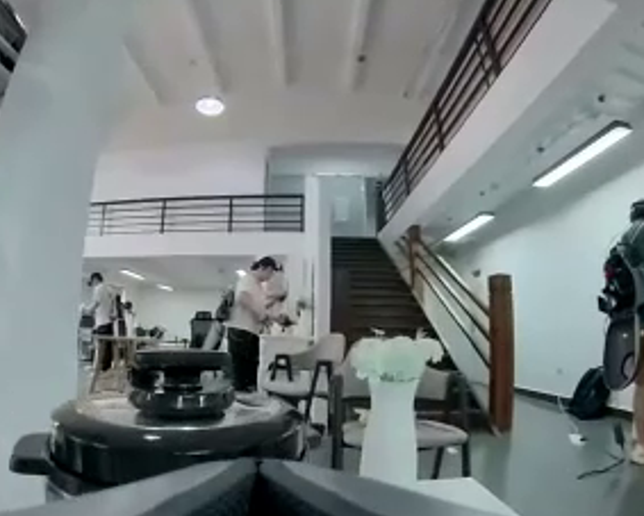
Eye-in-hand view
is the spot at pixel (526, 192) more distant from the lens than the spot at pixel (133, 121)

No

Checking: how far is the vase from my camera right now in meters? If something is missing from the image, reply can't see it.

0.51m

